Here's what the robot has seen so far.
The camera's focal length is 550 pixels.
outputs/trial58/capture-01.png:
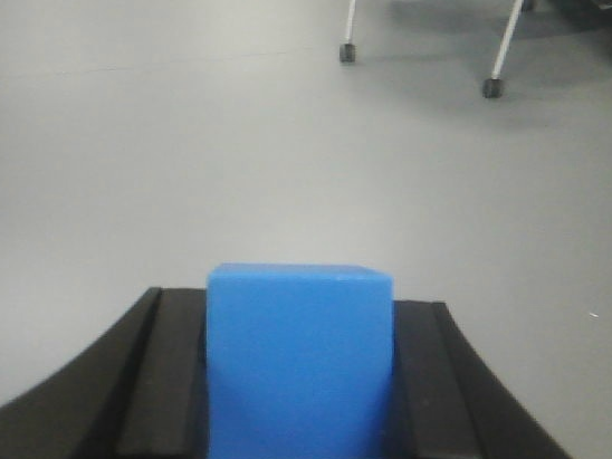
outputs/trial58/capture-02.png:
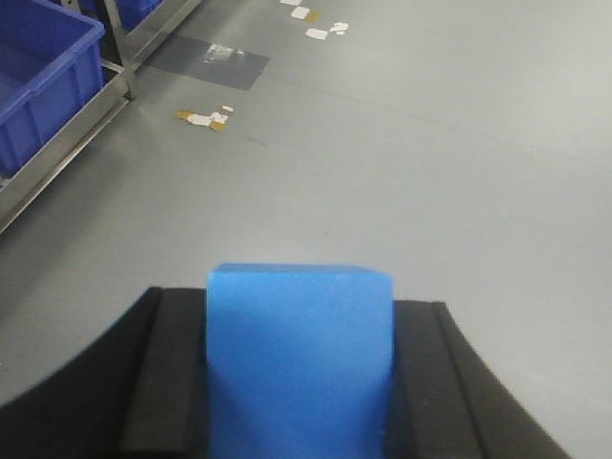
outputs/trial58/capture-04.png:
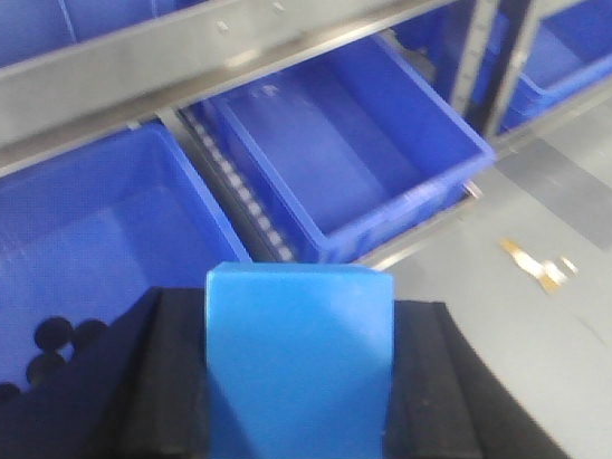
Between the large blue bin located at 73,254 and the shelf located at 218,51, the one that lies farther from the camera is the large blue bin.
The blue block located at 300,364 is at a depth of 0.4 feet.
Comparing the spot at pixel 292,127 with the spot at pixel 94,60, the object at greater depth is the spot at pixel 292,127.
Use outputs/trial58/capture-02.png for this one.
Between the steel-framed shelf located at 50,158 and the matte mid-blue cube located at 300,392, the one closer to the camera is the matte mid-blue cube.
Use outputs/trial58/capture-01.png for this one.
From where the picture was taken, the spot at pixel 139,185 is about 4.6 feet away.
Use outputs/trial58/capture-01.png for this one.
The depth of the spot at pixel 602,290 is 4.1 feet.
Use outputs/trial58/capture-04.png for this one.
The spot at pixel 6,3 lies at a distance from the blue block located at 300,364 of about 1.7 feet.
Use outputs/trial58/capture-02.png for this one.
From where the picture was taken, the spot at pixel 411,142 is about 4.9 feet away.
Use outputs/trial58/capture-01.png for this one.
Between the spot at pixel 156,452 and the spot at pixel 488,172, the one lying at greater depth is the spot at pixel 488,172.
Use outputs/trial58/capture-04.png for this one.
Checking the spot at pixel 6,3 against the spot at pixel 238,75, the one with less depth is the spot at pixel 6,3.
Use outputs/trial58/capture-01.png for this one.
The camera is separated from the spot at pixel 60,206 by 4.4 feet.
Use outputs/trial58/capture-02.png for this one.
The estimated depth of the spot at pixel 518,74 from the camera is 5.4 feet.
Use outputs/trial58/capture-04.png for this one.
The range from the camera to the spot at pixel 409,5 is 2.4 feet.
